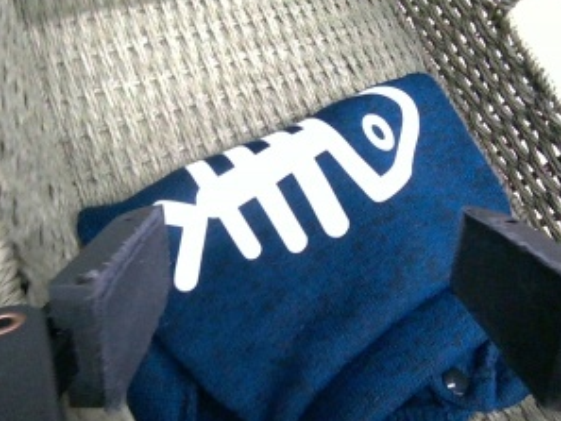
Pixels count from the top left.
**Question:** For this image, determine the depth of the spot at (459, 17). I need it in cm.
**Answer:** 26.1 cm

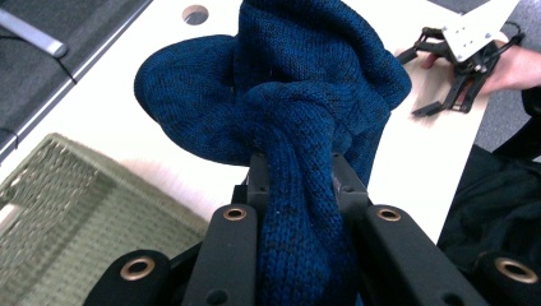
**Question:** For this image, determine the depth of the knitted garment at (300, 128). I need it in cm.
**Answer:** 8.9 cm

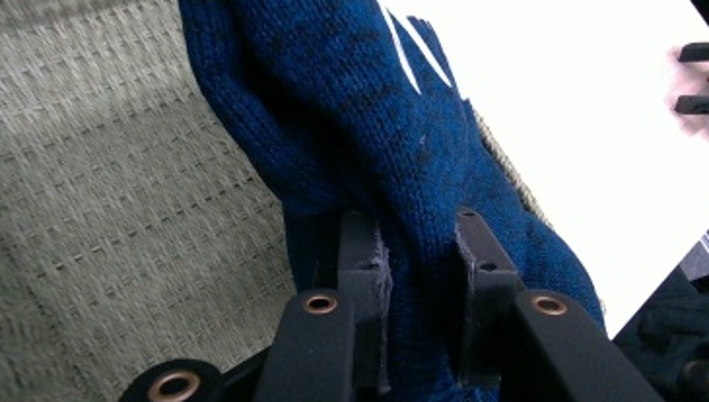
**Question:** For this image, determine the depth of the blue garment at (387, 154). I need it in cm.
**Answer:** 8.7 cm

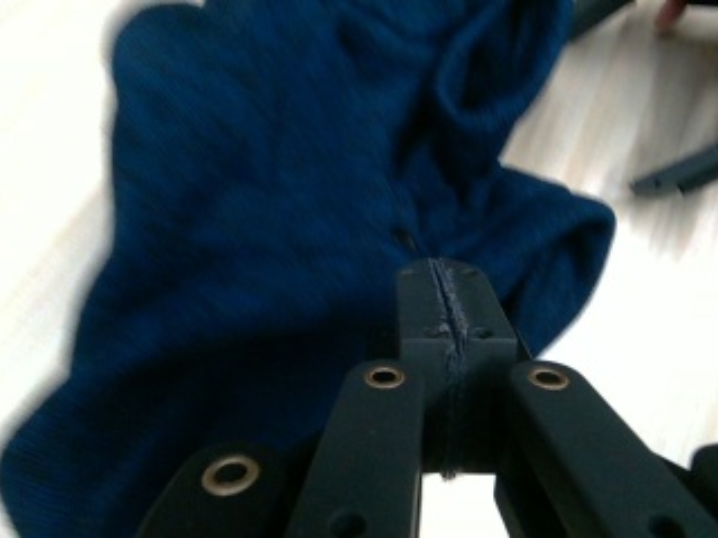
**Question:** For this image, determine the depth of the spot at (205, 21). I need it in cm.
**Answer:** 21.2 cm

